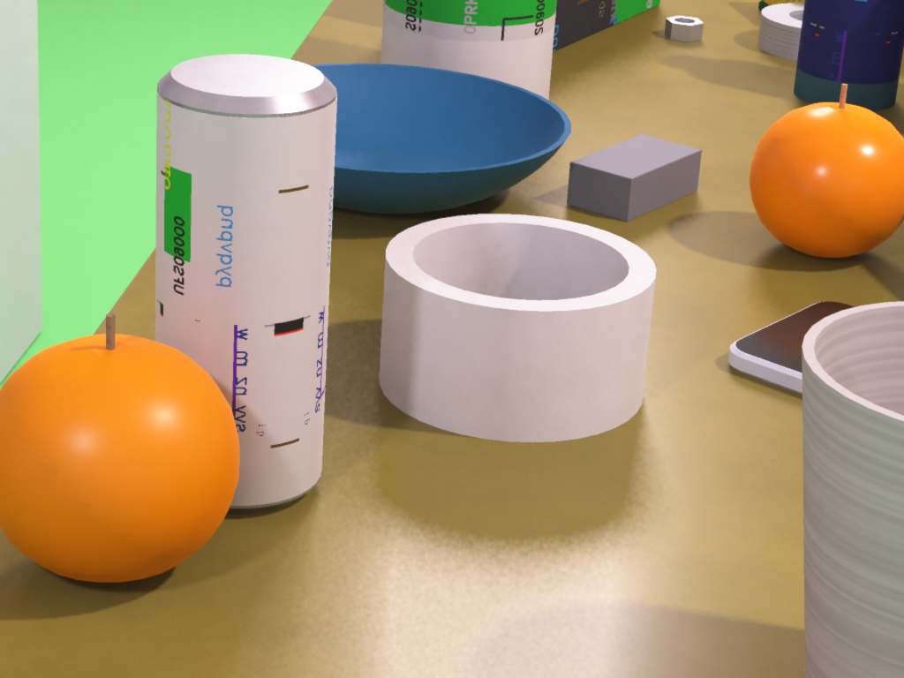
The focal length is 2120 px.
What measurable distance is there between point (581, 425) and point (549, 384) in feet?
0.07

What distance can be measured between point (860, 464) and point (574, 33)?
2.343 ft

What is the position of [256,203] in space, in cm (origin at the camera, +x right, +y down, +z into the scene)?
(-5.7, -3.9, 61.2)

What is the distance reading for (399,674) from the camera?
1.888 ft

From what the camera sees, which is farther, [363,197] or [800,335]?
[363,197]

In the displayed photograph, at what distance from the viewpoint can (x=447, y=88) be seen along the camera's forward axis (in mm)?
1008

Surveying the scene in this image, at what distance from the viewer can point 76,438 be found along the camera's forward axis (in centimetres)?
57.4

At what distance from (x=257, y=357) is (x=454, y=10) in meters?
0.44

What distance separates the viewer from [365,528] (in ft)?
2.14

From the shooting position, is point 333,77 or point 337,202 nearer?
point 337,202

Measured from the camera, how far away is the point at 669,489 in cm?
68.9

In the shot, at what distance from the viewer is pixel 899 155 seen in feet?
2.87

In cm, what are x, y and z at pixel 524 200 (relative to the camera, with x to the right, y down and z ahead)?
(3.3, -6.2, 94.6)

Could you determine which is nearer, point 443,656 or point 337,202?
point 443,656

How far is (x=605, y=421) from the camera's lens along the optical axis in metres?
0.72

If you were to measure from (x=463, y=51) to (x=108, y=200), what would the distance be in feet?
6.33

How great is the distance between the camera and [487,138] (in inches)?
38.80
